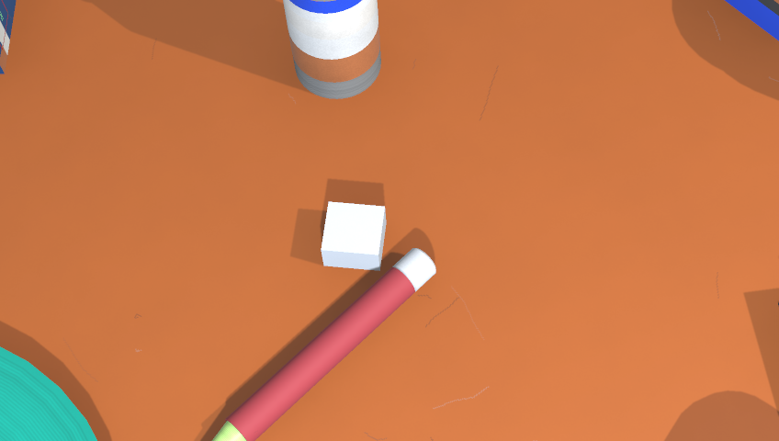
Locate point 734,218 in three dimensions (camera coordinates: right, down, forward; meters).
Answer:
(0.164, -0.001, 0.607)

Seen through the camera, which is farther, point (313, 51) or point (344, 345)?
point (313, 51)

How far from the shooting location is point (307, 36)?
0.603m

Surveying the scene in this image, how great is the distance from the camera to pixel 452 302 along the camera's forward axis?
59.1cm

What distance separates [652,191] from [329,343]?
0.175 metres

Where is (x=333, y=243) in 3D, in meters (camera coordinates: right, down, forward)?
(-0.026, 0.011, 0.589)

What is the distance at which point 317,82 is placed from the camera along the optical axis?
0.636 metres

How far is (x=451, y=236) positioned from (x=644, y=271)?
9.2cm

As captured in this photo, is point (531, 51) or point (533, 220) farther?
point (531, 51)

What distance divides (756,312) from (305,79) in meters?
0.246

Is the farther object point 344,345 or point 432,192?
point 432,192

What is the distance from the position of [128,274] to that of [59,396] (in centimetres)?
7.1

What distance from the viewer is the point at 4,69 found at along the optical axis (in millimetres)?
659

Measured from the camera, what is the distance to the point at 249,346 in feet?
1.917

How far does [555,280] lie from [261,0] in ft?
0.727

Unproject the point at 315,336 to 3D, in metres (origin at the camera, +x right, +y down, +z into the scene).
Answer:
(-0.033, 0.052, 0.574)

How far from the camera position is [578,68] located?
650 mm

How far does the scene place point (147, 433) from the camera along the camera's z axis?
0.567 metres

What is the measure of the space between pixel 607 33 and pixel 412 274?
17.7 cm

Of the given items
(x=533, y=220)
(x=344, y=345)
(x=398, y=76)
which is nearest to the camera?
(x=344, y=345)

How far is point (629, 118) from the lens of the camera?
63.5 cm

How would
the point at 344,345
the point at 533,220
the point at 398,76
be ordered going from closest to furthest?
the point at 344,345 → the point at 533,220 → the point at 398,76

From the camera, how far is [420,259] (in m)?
0.585
